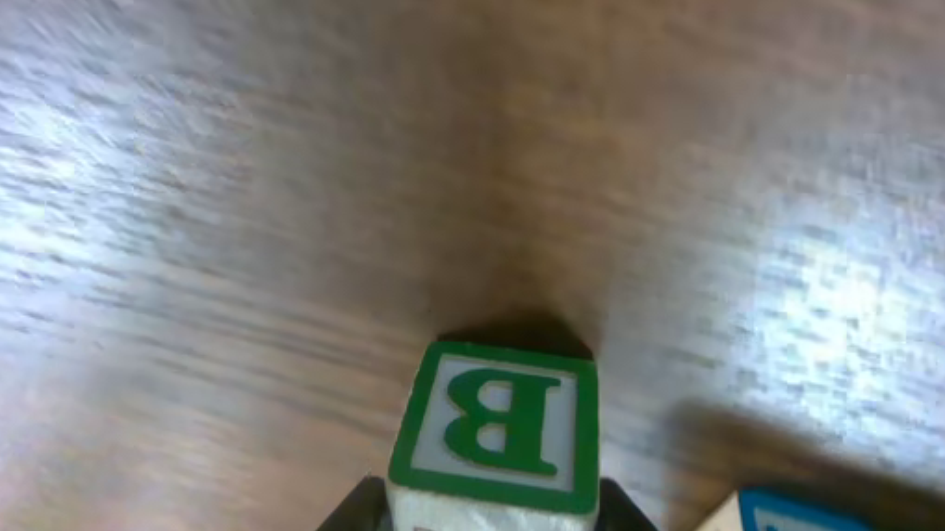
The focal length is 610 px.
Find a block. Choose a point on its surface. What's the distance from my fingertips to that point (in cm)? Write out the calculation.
Where the fingertips would meet: pixel (483, 509), depth ≈ 9.5 cm
Block: pixel (492, 474), depth ≈ 8.1 cm
Ahead = object depth - fingertip depth = 8.1 - 9.5 = -1.4 cm
Right of the fingertips ≈ 0.1 cm
Down from the fingertips ≈ -1.0 cm
Total distance = sqrt(ahead^2 + right^2 + down^2) = sqrt((-1.4)^2 + 0.1^2 + (-1.0)^2) = 1.7 cm
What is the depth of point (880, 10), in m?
0.065
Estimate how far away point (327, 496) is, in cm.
14.1
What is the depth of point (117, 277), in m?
0.106
